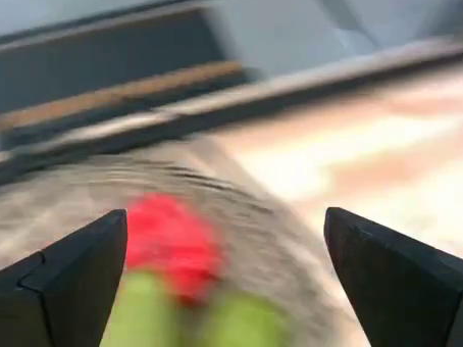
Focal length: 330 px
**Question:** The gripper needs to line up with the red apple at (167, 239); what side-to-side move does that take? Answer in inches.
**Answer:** 1.2 left

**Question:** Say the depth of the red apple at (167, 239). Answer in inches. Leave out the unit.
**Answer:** 8.9

